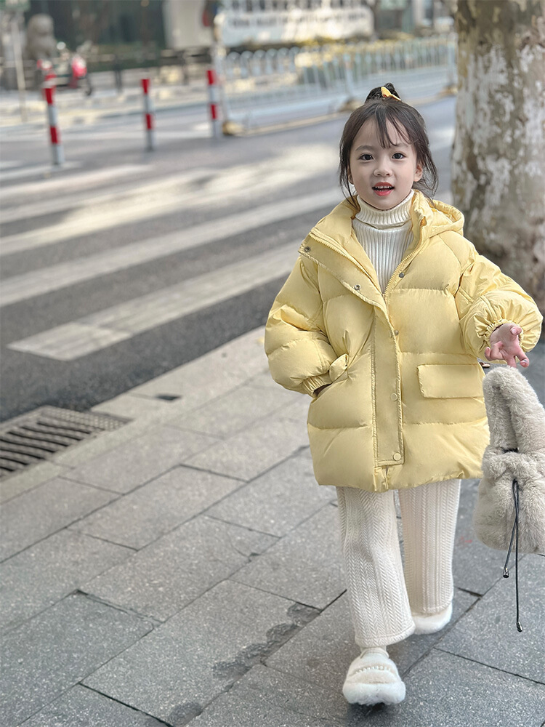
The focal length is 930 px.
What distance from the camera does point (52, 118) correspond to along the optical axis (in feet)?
44.6

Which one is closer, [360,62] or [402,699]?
[402,699]

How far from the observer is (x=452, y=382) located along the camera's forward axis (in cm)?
239

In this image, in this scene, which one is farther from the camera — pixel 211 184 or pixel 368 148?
pixel 211 184

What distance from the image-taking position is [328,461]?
2400 millimetres

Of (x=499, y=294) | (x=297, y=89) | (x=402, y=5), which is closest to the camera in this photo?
(x=499, y=294)

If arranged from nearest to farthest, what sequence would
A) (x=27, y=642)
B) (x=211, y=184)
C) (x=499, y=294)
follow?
(x=499, y=294), (x=27, y=642), (x=211, y=184)

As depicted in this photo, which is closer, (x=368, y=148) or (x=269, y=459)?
(x=368, y=148)

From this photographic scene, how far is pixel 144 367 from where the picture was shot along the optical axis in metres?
5.71

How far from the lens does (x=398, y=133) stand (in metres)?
2.30

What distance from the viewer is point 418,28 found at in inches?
1531

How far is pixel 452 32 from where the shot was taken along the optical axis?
34719 mm

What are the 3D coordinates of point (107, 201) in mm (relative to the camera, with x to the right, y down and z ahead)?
(-1918, -1876, 10734)

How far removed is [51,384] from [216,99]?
11.9 metres

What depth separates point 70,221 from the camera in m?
9.81

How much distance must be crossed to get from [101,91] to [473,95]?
26292mm

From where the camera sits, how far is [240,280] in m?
7.39

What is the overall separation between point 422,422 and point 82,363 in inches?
148

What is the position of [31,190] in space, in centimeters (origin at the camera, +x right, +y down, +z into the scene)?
(-304, -218, 1169)

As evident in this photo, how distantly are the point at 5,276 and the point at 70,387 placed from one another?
9.01 feet

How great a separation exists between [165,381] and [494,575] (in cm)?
272

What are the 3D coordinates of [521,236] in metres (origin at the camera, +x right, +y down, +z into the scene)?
(1.42, -0.72, 5.27)

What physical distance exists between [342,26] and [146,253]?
117ft
